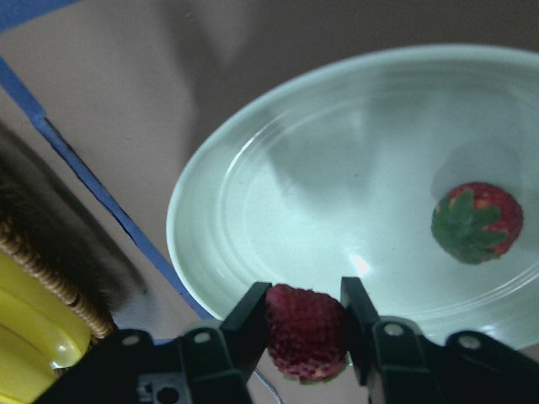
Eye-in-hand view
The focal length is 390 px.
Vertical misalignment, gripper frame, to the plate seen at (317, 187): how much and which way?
4.2 centimetres up
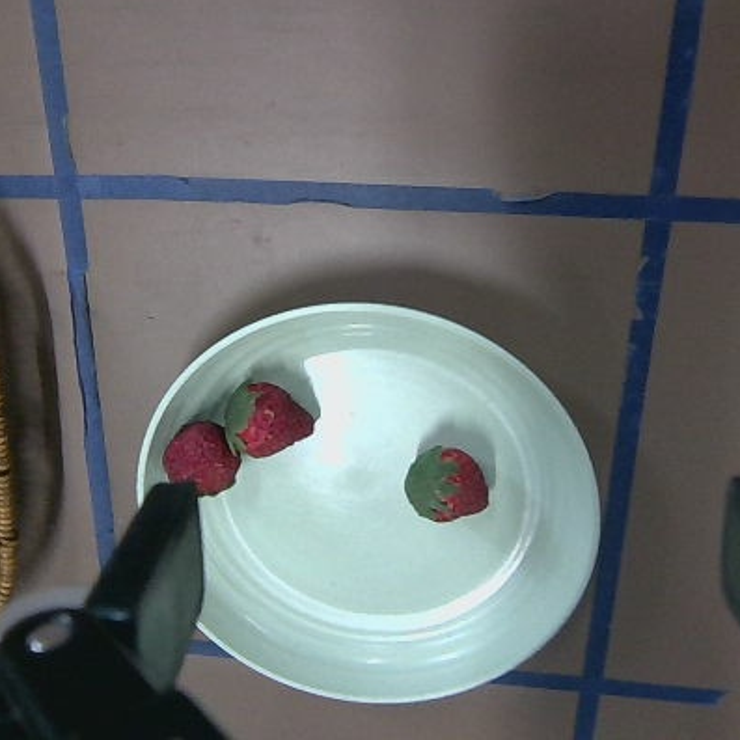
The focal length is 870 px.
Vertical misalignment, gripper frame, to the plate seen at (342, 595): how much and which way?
15.2 centimetres down
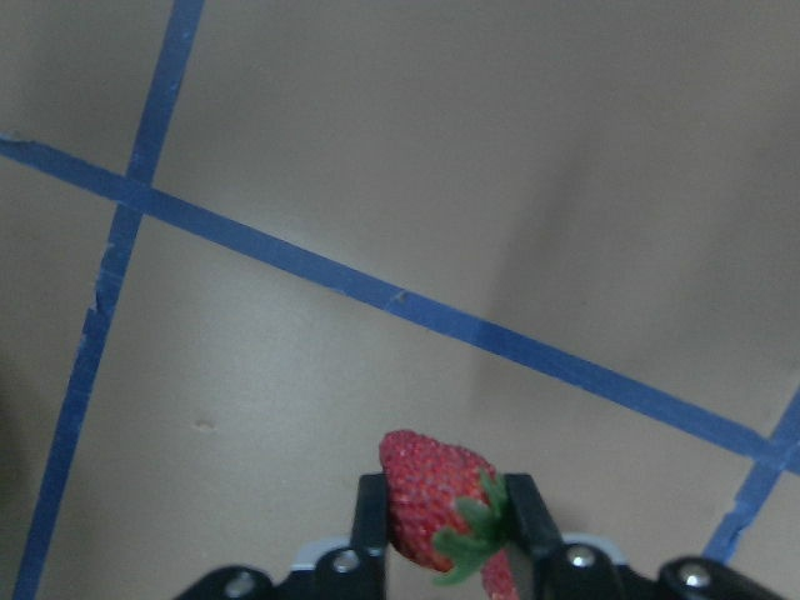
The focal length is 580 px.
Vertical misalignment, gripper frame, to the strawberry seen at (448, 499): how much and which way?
2.2 centimetres up
